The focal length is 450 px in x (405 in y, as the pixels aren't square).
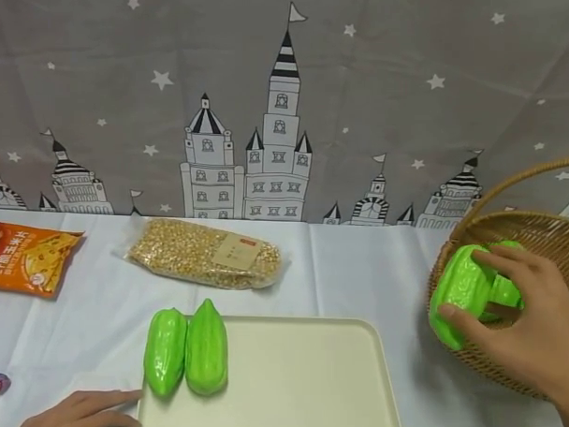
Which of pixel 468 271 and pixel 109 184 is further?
pixel 109 184

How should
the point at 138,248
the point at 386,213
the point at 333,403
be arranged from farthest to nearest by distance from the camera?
the point at 386,213
the point at 138,248
the point at 333,403

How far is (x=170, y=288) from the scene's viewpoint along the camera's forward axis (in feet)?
2.008

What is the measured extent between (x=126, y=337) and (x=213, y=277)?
0.146m

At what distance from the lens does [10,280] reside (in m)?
0.562

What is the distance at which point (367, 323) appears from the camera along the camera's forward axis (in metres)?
0.617

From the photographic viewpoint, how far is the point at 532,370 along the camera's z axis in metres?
0.384

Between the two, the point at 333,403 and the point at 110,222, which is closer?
the point at 333,403

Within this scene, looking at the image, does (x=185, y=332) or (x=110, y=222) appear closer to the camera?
(x=185, y=332)

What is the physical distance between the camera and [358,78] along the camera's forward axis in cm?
58.8

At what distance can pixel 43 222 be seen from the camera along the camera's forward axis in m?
0.665

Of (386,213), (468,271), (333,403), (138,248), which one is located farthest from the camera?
(386,213)

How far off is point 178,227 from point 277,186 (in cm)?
16.4

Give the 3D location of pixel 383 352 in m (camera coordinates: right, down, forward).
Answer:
(0.126, 0.199, 0.587)

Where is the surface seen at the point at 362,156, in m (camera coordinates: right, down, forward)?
(0.108, -0.089, 0.673)

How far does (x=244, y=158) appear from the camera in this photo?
65.2 cm

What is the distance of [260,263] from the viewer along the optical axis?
24.91 inches

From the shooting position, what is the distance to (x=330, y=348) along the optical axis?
0.583 meters

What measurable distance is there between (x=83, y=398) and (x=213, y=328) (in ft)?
0.550

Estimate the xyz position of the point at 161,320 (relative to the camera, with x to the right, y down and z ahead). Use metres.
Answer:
(-0.149, 0.144, 0.525)

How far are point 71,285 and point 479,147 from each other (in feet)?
1.937

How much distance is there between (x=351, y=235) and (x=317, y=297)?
0.147m

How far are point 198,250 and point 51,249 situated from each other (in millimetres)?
211
